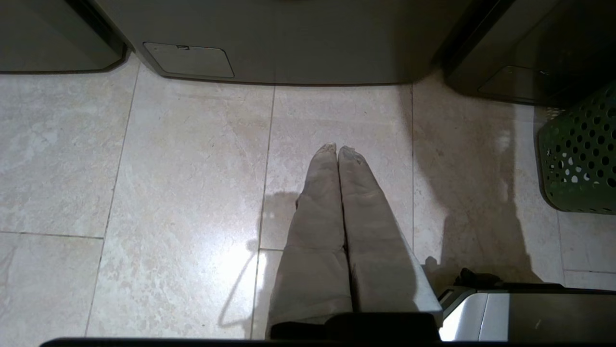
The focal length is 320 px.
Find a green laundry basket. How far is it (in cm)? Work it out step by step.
Position in the image: (576, 138)
Edge pixels: (576, 104), (576, 211)
Size in pixels = 211 − 104 = 107 px
Physical size ≈ 21.3 cm
Distance from the camera = focal length × physical size / size in pixels = 320 × 21.3 / 107 = 63.7 cm
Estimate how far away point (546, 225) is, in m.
0.691
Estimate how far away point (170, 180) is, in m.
0.702
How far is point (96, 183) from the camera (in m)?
0.698
